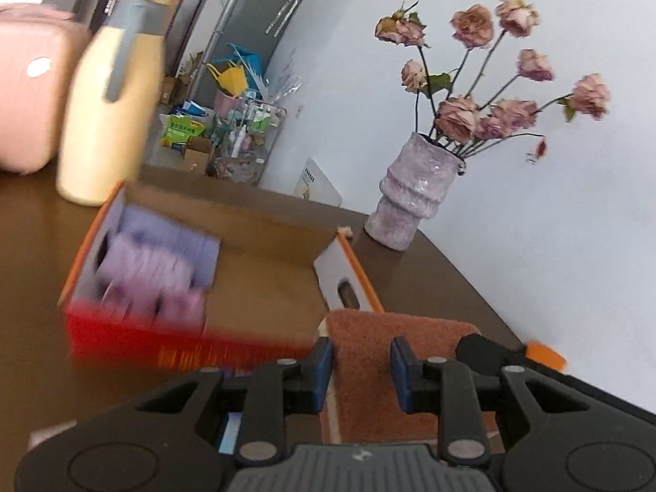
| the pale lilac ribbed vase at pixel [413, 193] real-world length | 23.9 centimetres |
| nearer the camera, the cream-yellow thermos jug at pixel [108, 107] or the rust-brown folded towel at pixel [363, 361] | the rust-brown folded towel |
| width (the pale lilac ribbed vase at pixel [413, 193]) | 13.5 centimetres |
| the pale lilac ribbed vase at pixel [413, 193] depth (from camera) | 70.5 centimetres |
